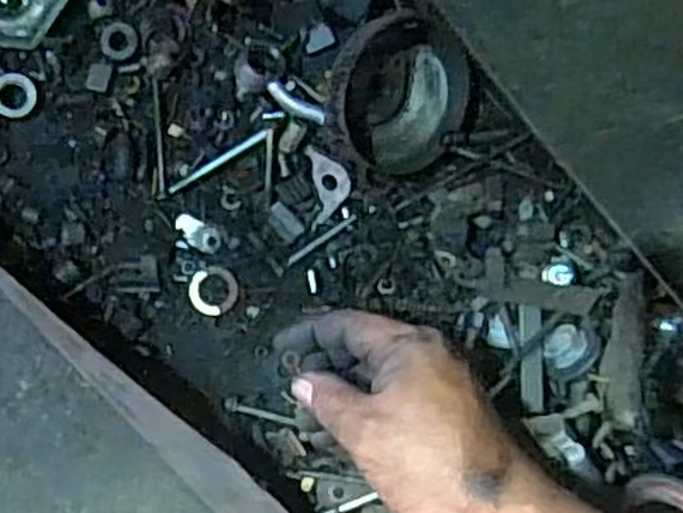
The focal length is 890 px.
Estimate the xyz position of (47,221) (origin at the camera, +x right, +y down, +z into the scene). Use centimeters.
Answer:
(-18.0, -2.1, 52.4)

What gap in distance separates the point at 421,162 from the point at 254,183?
0.10 m

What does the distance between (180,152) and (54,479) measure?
221 millimetres

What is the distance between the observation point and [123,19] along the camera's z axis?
0.53 m

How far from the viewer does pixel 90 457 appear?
1.792ft

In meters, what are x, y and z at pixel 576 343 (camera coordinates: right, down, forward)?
(0.133, 0.050, 0.537)

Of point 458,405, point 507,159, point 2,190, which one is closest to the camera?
point 458,405

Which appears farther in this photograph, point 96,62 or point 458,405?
point 96,62

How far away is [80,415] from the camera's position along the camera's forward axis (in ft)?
1.79

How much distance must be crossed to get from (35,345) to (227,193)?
15.4cm

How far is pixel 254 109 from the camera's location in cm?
54.0

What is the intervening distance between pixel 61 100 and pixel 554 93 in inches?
12.41

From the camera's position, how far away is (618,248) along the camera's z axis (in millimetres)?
574

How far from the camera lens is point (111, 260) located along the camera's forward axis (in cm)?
53.4

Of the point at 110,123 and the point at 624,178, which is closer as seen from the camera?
the point at 110,123

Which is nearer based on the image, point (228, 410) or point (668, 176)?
point (228, 410)

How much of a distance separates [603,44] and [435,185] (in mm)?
147

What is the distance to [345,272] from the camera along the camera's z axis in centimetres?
56.0

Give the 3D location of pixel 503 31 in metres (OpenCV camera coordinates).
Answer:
(0.102, -0.145, 0.588)

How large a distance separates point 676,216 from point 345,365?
26.2 centimetres

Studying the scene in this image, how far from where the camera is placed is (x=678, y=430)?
1.872 ft

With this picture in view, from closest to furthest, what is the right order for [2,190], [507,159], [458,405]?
[458,405], [2,190], [507,159]

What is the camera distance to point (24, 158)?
0.53 meters
